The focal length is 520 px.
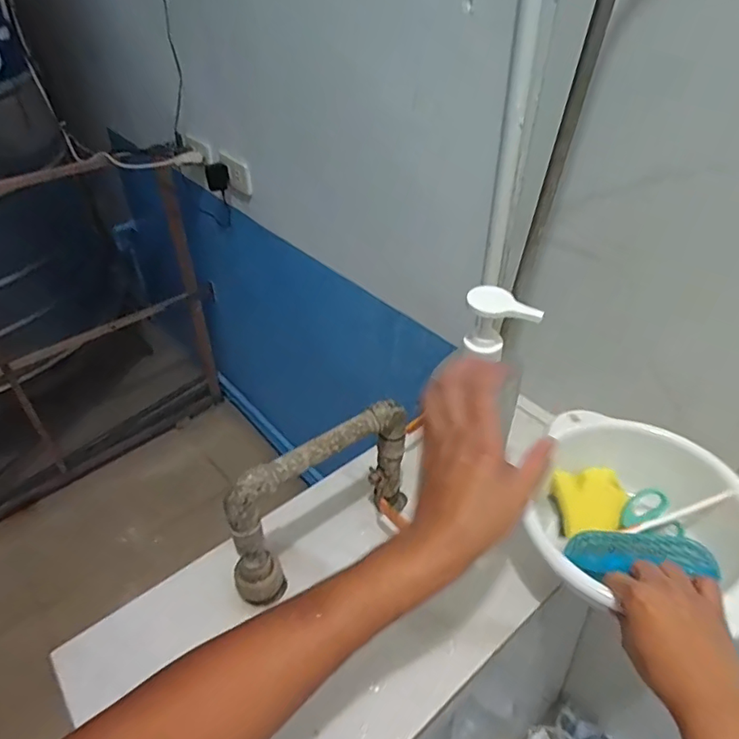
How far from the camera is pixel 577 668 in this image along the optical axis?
0.804 m

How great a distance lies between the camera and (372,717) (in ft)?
1.472

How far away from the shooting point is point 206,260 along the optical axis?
154.7cm

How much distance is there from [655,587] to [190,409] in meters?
1.640

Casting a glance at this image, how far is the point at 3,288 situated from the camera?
1270 mm

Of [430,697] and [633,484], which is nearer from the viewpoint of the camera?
[430,697]

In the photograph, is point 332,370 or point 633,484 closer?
point 633,484

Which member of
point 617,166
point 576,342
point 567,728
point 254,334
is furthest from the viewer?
point 254,334

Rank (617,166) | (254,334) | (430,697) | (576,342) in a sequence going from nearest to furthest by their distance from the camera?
1. (430,697)
2. (617,166)
3. (576,342)
4. (254,334)

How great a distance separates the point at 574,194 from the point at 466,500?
38.6 centimetres

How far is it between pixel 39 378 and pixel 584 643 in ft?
4.769

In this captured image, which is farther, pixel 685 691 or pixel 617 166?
pixel 617 166

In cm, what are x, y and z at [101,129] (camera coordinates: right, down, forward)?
(-97.2, -86.9, 189.3)

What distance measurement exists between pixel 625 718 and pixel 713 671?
1.826 ft

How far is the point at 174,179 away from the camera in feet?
4.444

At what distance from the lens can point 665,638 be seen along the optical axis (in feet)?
1.176

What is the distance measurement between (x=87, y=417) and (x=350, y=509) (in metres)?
1.456

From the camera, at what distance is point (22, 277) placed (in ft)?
4.314

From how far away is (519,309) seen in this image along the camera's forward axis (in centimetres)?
42.0

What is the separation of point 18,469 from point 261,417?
763 millimetres

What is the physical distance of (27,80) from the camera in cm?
124.7

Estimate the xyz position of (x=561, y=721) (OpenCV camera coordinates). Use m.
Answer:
(0.280, 0.512, 0.759)

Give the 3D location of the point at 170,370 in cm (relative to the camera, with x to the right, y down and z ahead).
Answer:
(-73.0, 0.4, 191.6)
